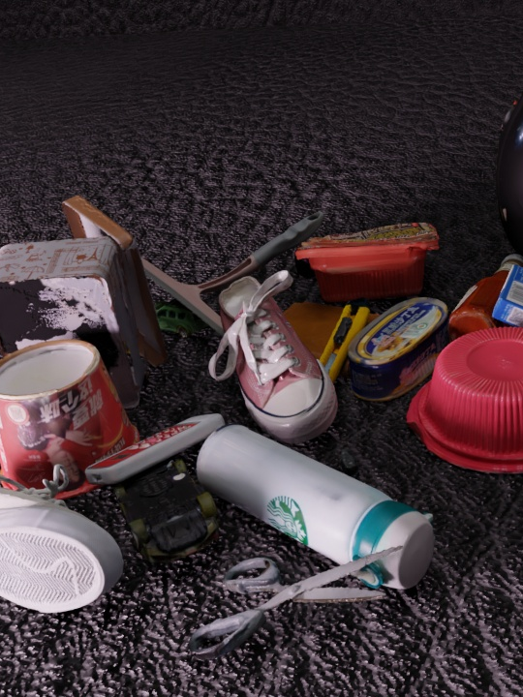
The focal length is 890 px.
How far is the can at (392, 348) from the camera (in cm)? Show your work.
Edge pixels: (351, 387), (448, 314)
Physical span parallel to the image plane ≈ 12.9 cm
Apparent span = √((448 - 351)² + (387 - 314)²) = 121 px
Depth = focal length × physical span / apparent span = 890 × 12.9 / 121 = 94.9 cm
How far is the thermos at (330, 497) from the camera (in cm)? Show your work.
Edge pixels: (201, 447), (428, 567)
Physical span parallel to the image plane ≈ 20.9 cm
Apparent span = √((428 - 201)² + (567 - 447)²) = 257 px
Depth = focal length × physical span / apparent span = 890 × 20.9 / 257 = 72.4 cm
